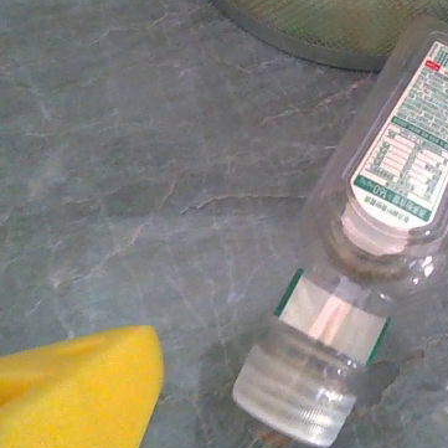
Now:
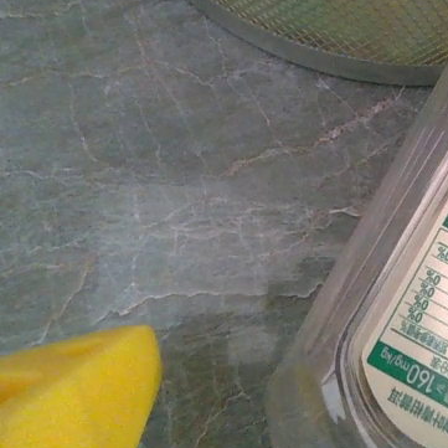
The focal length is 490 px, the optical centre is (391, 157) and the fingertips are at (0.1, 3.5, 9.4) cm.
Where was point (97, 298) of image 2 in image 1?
[182, 198]
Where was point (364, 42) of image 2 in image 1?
[345, 40]
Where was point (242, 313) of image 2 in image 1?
[272, 207]
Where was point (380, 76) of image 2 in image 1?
[356, 64]
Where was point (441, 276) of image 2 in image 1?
[390, 145]
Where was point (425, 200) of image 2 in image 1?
[381, 111]
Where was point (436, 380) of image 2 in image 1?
[388, 192]
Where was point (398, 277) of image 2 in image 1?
[369, 145]
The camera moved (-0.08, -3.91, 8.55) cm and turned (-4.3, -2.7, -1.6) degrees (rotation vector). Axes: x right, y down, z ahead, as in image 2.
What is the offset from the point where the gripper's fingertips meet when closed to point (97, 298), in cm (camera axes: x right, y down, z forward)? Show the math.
In image 1: (182, 198)
Lens distortion: small
Corrected for the turn = (182, 198) rotated by (4.3, 2.7, 1.6) degrees = (209, 155)
Parallax in y = 155 − 298 = -143 px
Pixels from centre = 155 − 157 = -2 px
Depth = (focal length × move down − pixels from centre × move ahead) ÷ parallax = (490 × (-3.91) − (-2) × 8.55) ÷ (-143) = (-1915.9 − (-17.1)) ÷ (-143) = -1898.8 ÷ (-143) = 13.3 cm
Right of the camera = (x − centre x) × depth ÷ focal length = (97 − 391) × 13.3 ÷ 490 = -8.0 cm
Down from the camera = (y − centre y) × depth ÷ focal length = (298 − 157) × 13.3 ÷ 490 = 3.8 cm
Offset = (right, down, depth) − fingertips = (-8.0, 3.8, 13.3) − (0.1, 3.5, 9.4) = (-8.1, 0.3, 3.9) cm
Between the fingers? no
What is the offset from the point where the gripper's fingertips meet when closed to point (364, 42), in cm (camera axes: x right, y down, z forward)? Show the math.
In image 1: (345, 40)
Lens distortion: small
Corrected for the turn = (345, 40) rotated by (4.3, 2.7, 1.6) degrees = (371, 0)
Parallax in y = 0 − 42 = -42 px
Pixels from centre = 0 − 157 = -157 px
Depth = (focal length × move down − pixels from centre × move ahead) ÷ parallax = (490 × (-3.91) − (-157) × 8.55) ÷ (-42) = (-1915.9 − (-1342.35)) ÷ (-42) = -573.55 ÷ (-42) = 13.7 cm
Right of the camera = (x − centre x) × depth ÷ focal length = (364 − 391) × 13.7 ÷ 490 = -0.8 cm
Down from the camera = (y − centre y) × depth ÷ focal length = (42 − 157) × 13.7 ÷ 490 = -3.2 cm
Offset = (right, down, depth) − fingertips = (-0.8, -3.2, 13.7) − (0.1, 3.5, 9.4) = (-0.9, -6.7, 4.3) cm
Between the fingers? no
